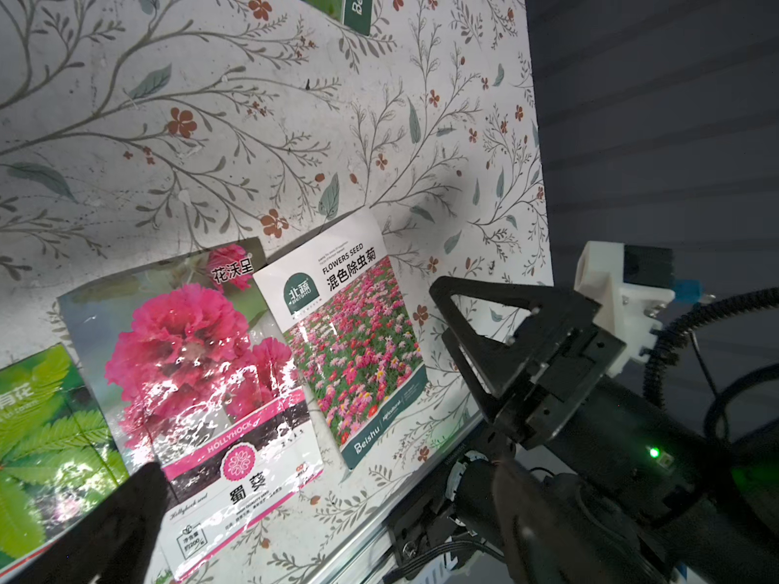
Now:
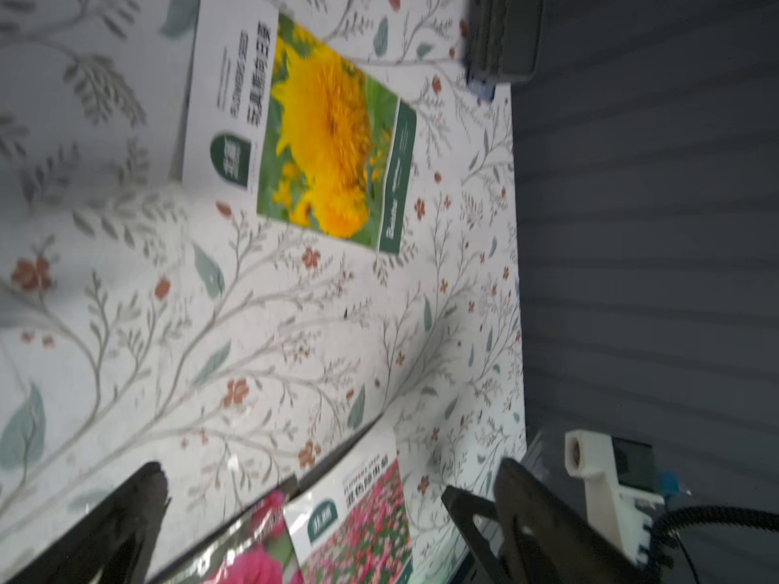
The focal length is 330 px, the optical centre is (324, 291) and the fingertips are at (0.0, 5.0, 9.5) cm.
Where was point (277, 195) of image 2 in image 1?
out of view
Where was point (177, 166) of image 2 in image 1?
out of view
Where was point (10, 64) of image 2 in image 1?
out of view
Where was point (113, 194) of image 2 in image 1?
out of view
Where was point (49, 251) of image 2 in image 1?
out of view
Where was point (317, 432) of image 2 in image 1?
[282, 203]
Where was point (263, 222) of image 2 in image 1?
out of view
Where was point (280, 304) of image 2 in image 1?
[227, 46]
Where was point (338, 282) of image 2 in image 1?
[295, 46]
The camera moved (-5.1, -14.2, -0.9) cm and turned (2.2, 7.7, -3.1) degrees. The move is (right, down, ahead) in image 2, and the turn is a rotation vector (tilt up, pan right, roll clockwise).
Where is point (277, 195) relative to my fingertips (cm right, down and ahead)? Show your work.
In image 1: out of view, so can't triangulate
Depth ≈ 19.6 cm
Right of the camera ≈ -2.8 cm
Down from the camera ≈ -5.4 cm
From the fingertips = (right, down, depth) - fingertips = (-2.8, -5.4, 19.6) - (0.0, 5.0, 9.5) = (-2.8, -10.4, 10.1) cm
Would closing now pinch that exact spot? no
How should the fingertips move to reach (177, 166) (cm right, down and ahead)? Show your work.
In image 1: out of view, so can't triangulate
Depth ≈ 16.0 cm
Right of the camera ≈ -7.1 cm
Down from the camera ≈ -5.7 cm
From the fingertips = (right, down, depth) - fingertips = (-7.1, -5.7, 16.0) - (0.0, 5.0, 9.5) = (-7.1, -10.7, 6.5) cm
Would closing now pinch that exact spot? no
